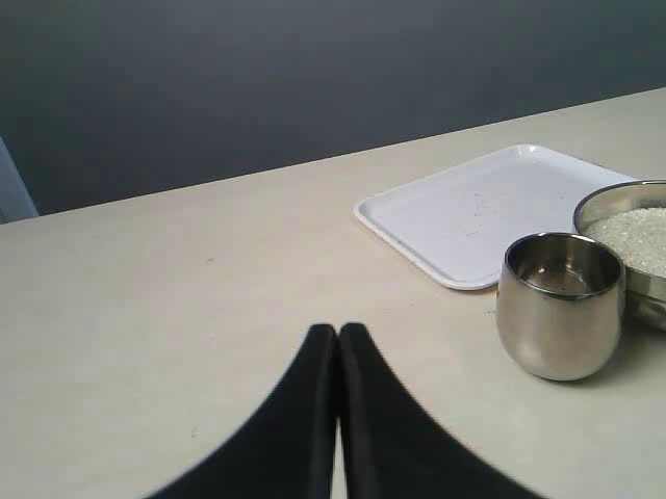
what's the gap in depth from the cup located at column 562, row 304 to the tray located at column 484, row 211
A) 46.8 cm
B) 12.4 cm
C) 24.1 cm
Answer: C
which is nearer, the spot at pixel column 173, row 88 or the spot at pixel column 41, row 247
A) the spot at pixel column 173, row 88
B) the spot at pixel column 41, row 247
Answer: B
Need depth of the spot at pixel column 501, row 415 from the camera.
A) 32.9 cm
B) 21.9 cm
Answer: A
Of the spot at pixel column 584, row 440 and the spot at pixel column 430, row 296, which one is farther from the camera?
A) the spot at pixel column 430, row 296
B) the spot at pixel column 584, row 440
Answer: A
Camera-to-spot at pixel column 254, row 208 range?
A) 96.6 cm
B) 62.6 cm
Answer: B
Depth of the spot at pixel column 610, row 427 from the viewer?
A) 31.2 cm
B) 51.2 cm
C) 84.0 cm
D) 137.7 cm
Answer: A
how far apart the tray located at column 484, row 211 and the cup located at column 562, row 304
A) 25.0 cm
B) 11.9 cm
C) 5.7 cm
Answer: A
